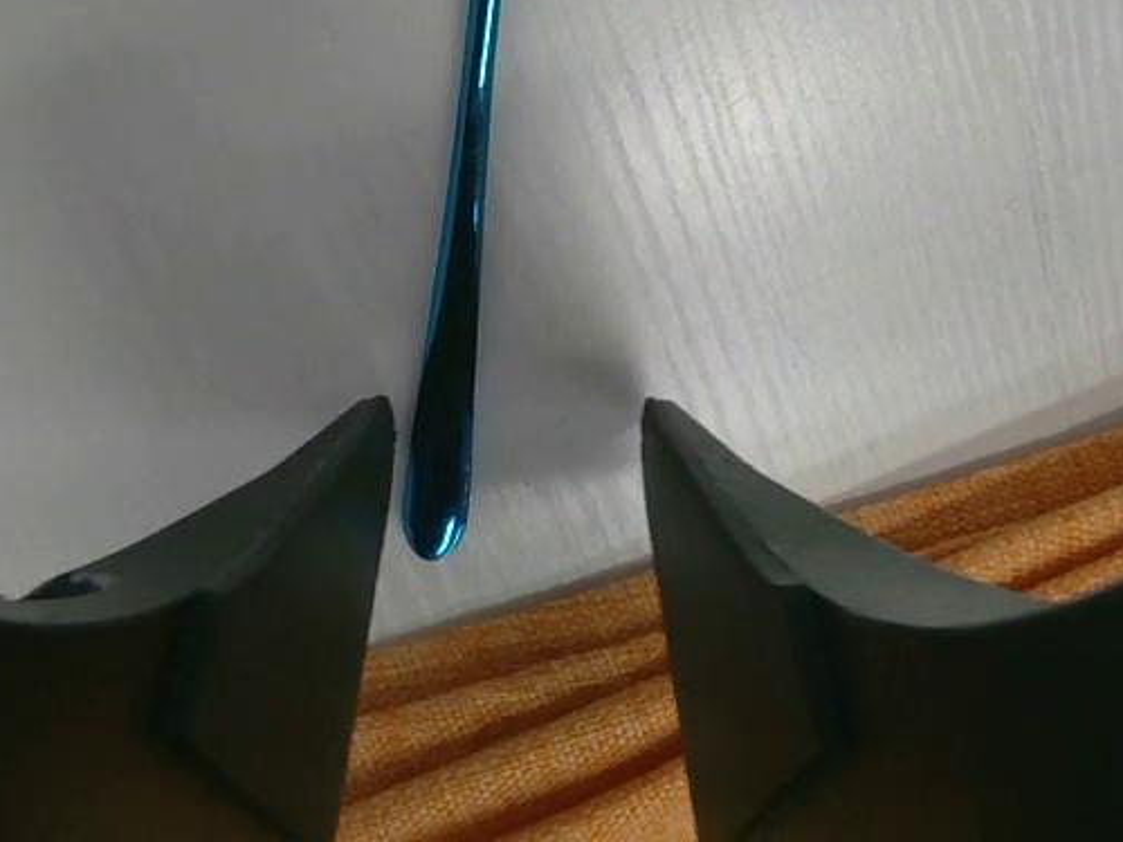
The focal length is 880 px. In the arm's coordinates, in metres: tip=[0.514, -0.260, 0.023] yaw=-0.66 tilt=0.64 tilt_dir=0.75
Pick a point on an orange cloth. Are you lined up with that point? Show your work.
Orange cloth: at (526, 724)
Going straight down, the gripper lands at: (513, 412)
Gap right in the image ≈ 0.001 m
Gap up in the image ≈ -0.055 m
Image right, in the arm's axes = (cos(yaw), sin(yaw)) = (cos(-0.66), sin(-0.66)) = (0.790, -0.613)
Image up, in the arm's axes = (-sin(yaw), cos(yaw)) = (0.613, 0.790)
Move = gap right × image right + gap up × image up = 0.001 × (0.790, -0.613) + (-0.055) × (0.613, 0.790) = (-0.033, -0.044) m
New position = tip + move = (0.514, -0.260) + (-0.033, -0.044) = (0.481, -0.304) m
Length of the move = √((-0.033)² + (-0.044)²) = 0.055 m
Lined up (within 0.02 m)? 0.055 ≥ 0.02, so no
